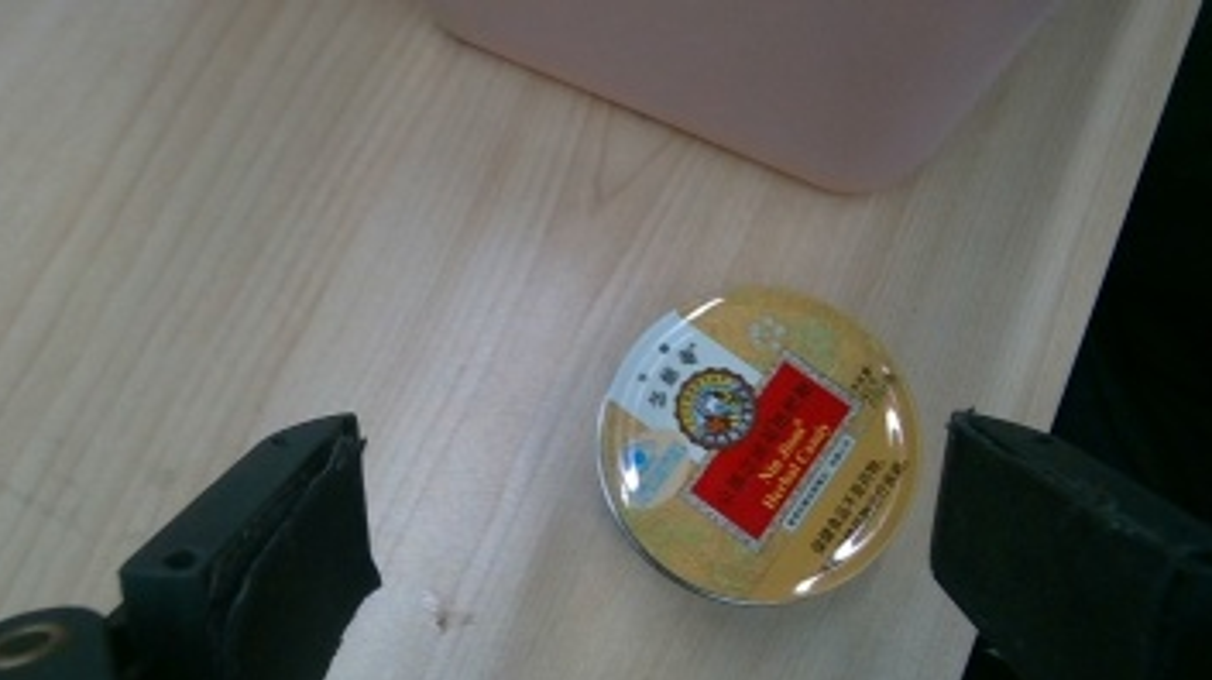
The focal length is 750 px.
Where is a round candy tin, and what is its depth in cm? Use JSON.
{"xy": [757, 420], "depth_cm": 16.4}
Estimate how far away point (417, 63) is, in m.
0.209
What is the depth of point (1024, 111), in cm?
20.1
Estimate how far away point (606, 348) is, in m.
0.192
